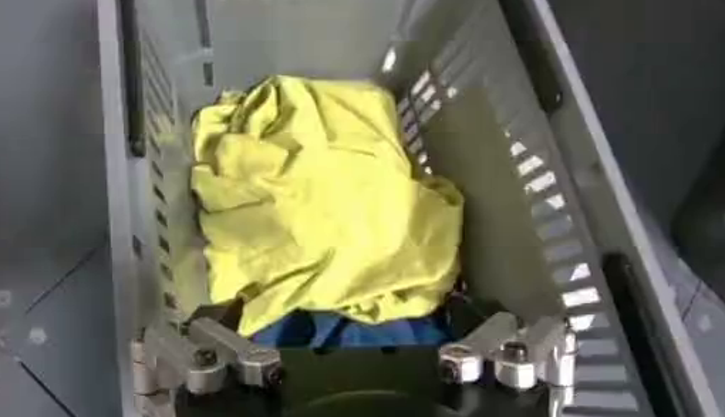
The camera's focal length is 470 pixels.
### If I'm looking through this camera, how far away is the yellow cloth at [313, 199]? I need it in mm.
It's 405 mm away.

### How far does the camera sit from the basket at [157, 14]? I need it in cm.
34.5 cm from the camera.

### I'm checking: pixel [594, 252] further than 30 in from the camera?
No

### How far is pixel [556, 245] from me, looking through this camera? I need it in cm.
That's 34.8 cm.

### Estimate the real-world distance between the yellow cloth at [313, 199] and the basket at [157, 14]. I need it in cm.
I get 19.3 cm.

